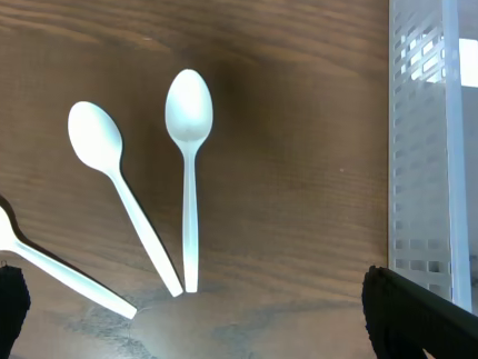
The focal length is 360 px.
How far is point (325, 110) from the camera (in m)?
0.298
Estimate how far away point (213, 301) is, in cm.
26.1
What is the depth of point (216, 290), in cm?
26.3
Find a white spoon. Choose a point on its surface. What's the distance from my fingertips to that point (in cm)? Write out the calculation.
Where the fingertips would meet: pixel (187, 287), depth ≈ 9.5 cm
White spoon: pixel (189, 103), depth ≈ 28.5 cm
Forward = object depth - fingertip depth = 28.5 - 9.5 = 19.0 cm
Right of the fingertips ≈ 0.0 cm
Down from the fingertips ≈ -7.7 cm
Distance = √(forward² + right² + down²) = √(19.0² + 0.0² + (-7.7)²) = 20.5 cm
